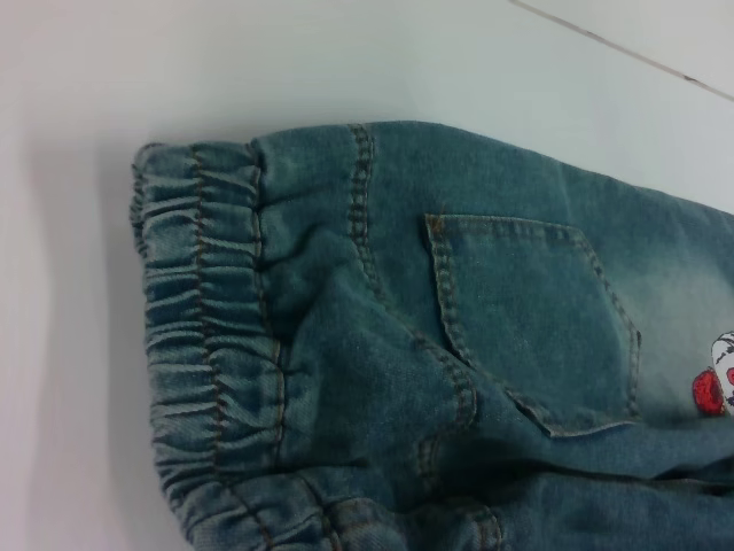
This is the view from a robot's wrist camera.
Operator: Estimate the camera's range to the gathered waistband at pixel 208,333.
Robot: About 23.6 cm
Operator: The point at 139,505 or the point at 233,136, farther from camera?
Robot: The point at 233,136
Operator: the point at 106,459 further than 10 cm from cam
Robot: Yes
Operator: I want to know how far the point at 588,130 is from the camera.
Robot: About 42.2 cm
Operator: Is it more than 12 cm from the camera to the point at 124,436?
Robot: Yes
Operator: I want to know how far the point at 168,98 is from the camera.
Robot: About 27.1 cm
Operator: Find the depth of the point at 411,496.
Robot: About 25.9 cm
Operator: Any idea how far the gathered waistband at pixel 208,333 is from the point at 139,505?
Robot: About 5.7 cm
